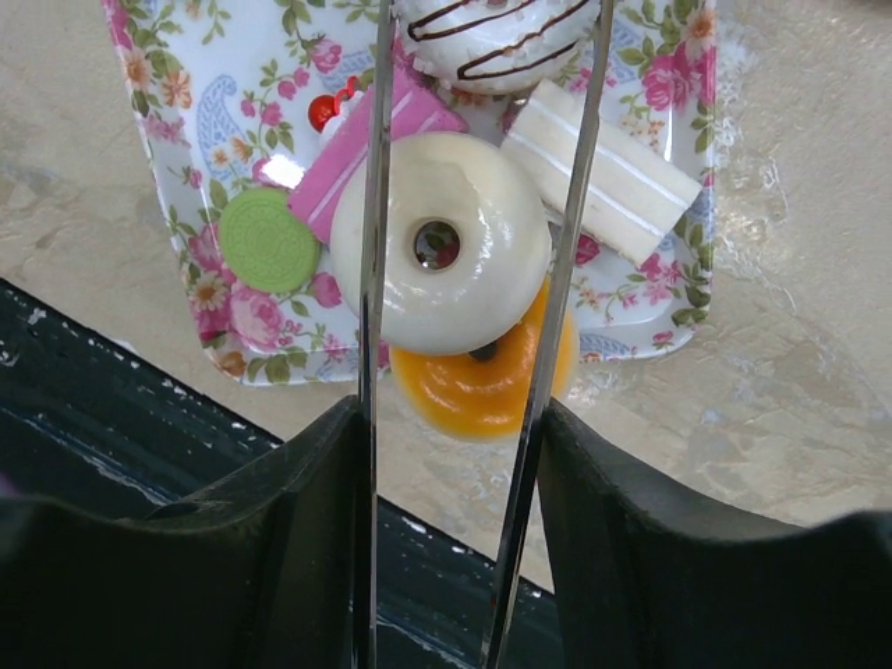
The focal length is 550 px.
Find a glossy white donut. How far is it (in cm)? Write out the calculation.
Pixel: (443, 258)
Opposite edges: (462, 352), (475, 136)
Apparent span = sqrt((475 - 462)^2 + (352 - 136)^2) = 216 px
Real span ≈ 6.6 cm
Depth = focal length * real span / apparent span = 550 * 6.6 / 216 = 16.8 cm
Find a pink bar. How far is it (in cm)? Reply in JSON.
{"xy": [349, 147], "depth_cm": 19.0}
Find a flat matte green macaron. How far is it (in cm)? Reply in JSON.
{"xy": [268, 240], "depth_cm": 22.7}
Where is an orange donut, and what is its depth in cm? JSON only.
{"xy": [481, 388], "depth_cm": 19.7}
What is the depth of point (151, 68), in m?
0.212
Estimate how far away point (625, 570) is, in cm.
6.7
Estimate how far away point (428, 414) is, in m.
0.201
